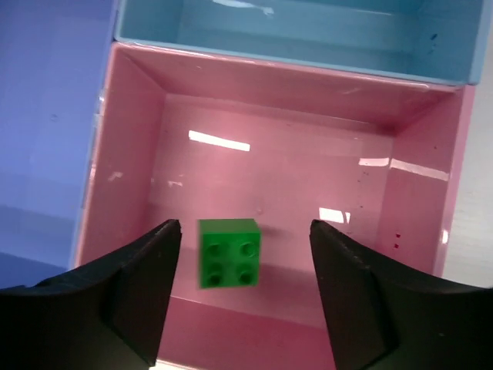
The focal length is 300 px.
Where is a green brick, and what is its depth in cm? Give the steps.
Pixel: (229, 262)
Edge pixels: (228, 219), (230, 287)
Span in pixels = sqrt((230 - 228)**2 + (287 - 219)**2) = 68 px
True span ~ 4.3 cm
Depth = focal length * true span / span in pixels = 300 * 4.3 / 68 = 19.0 cm
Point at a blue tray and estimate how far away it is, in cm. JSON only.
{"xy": [46, 116], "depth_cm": 22.6}
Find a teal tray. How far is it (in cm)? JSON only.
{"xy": [308, 38], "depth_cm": 20.4}
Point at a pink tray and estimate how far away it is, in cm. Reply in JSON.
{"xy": [308, 154], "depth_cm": 20.4}
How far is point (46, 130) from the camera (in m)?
0.23
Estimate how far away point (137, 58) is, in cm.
15.7
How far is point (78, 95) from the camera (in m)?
0.22
